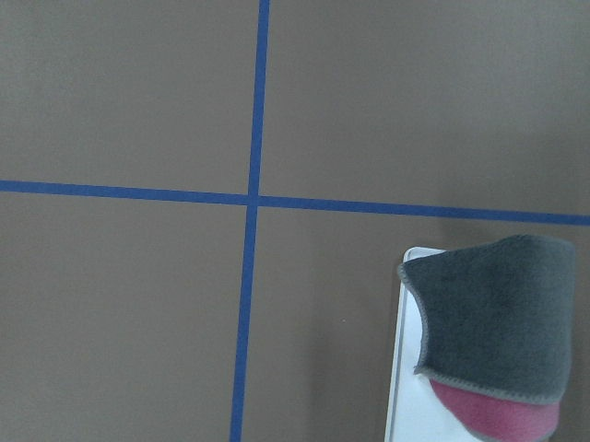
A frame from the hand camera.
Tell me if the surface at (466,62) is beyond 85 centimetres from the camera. no
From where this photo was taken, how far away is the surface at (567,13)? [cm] 46.2 centimetres
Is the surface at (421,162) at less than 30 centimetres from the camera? no
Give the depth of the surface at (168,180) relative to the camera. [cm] 40.0 centimetres
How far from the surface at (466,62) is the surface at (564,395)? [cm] 34.6 centimetres
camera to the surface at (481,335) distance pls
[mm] 293 millimetres
